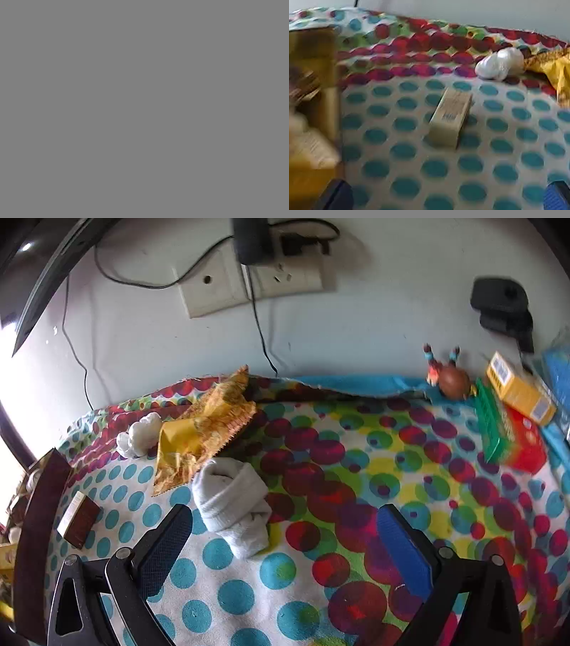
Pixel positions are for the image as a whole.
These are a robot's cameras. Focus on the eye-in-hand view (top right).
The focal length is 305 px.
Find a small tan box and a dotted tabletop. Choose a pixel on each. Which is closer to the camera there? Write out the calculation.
Small tan box: pixel (449, 116), depth ≈ 29.0 cm
Dotted tabletop: pixel (452, 202), depth ≈ 24.3 cm
Comparison: 24.3 < 29.0
Closer: dotted tabletop
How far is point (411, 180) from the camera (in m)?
0.26
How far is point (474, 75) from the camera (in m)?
0.41
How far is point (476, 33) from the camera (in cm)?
46.5
